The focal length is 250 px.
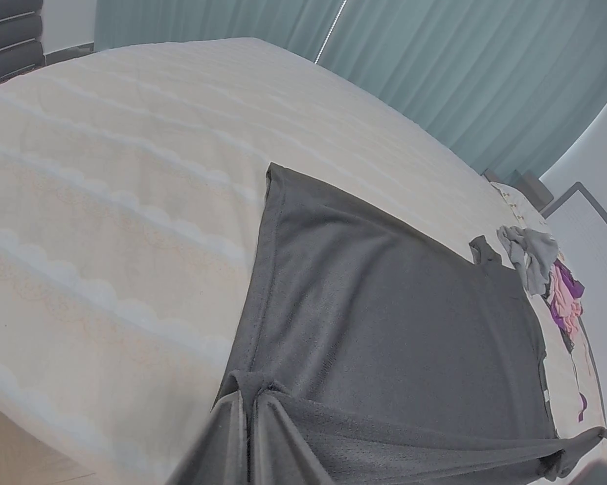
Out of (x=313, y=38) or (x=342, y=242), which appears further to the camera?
(x=313, y=38)

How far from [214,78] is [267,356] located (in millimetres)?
508

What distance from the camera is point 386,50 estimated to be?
4.162 ft

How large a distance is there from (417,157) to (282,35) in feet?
3.85

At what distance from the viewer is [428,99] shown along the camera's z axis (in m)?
1.41

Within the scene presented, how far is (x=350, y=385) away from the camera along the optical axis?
16.7cm

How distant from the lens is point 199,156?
0.25 metres

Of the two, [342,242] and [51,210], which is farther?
[342,242]

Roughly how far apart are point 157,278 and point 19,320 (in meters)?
0.09

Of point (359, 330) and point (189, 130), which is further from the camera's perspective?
point (189, 130)

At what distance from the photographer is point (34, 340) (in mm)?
86

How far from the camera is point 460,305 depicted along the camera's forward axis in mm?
310

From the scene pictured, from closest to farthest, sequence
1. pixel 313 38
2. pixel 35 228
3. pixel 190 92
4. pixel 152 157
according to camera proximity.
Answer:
pixel 35 228, pixel 152 157, pixel 190 92, pixel 313 38

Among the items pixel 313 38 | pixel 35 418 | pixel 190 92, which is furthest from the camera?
pixel 313 38

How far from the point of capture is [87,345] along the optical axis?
103 millimetres

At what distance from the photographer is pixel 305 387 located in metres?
0.15

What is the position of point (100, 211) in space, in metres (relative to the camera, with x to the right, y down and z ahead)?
(-0.152, -0.027, 0.155)

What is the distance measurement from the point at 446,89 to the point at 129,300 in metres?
1.83

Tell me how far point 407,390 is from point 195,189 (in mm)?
251

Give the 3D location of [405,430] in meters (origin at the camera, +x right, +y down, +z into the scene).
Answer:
(0.078, 0.127, 0.148)

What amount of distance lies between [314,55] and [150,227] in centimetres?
158.9

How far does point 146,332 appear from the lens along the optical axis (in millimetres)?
126

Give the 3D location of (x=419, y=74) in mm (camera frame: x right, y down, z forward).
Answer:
(706, -972, 1324)
